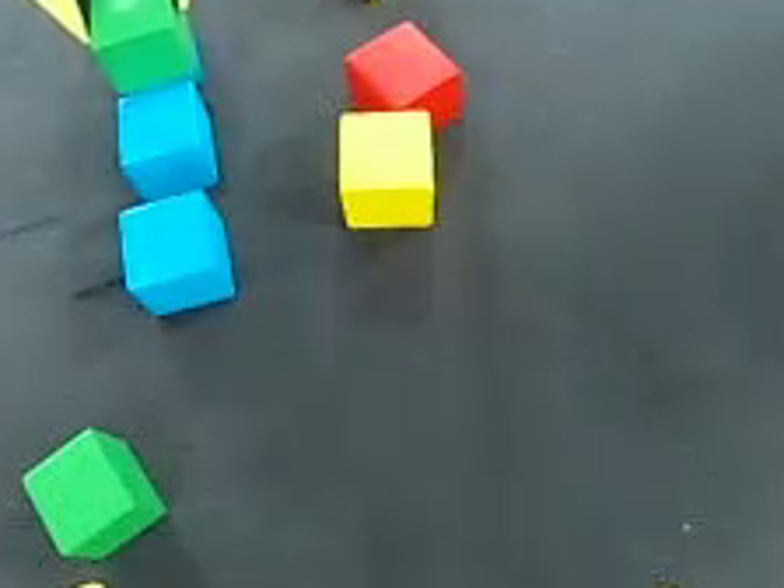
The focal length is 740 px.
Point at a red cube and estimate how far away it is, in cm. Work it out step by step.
Location: (400, 71)
Endpoints: (348, 73), (460, 73)
Span in the image = 460 - 348 = 112 px
Physical span ≈ 3.9 cm
Depth = focal length · physical span / span in the image = 740 · 3.9 / 112 = 25.8 cm
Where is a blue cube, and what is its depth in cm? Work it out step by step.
Location: (176, 236)
Endpoints: (161, 199), (189, 308)
Span in the image = √((189 - 161)² + (308 - 199)²) = 113 px
Physical span ≈ 3.8 cm
Depth = focal length · physical span / span in the image = 740 · 3.8 / 113 = 24.9 cm
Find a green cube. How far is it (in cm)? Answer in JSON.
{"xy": [145, 43], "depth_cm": 22.8}
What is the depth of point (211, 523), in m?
0.236
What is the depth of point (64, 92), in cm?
29.3
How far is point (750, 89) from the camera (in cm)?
27.1
